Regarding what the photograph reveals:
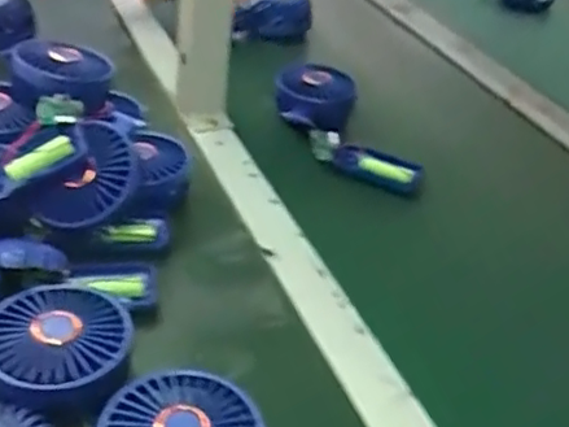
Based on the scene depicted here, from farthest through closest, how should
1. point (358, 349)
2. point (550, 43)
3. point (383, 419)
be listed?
point (550, 43), point (358, 349), point (383, 419)

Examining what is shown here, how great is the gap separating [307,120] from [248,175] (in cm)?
11.0

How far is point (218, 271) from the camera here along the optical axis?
579 mm

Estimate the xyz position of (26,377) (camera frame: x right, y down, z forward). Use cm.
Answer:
(-14.6, 9.2, 41.3)

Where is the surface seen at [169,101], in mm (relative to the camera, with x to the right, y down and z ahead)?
(-122, -118, 777)

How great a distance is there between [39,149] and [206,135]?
0.711 feet

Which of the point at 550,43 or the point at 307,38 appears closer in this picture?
the point at 307,38

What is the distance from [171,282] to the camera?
57.0 cm

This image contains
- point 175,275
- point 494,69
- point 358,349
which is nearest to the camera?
point 358,349

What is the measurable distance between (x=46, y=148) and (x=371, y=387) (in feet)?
0.936

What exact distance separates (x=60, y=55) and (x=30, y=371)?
0.321m

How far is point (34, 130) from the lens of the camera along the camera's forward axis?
546 mm

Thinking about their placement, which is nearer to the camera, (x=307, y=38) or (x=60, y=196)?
(x=60, y=196)

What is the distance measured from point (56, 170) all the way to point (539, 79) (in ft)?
2.781

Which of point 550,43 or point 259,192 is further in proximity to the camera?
point 550,43

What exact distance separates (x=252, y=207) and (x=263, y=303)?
121mm

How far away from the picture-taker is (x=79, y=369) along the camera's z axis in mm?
424

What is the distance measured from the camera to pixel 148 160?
609 mm

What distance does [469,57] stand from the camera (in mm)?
953

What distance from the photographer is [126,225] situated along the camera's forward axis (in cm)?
57.5

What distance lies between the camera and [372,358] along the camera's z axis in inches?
19.86

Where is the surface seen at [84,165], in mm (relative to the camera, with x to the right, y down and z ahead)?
(-147, -35, 539)

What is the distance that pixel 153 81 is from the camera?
31.82 inches
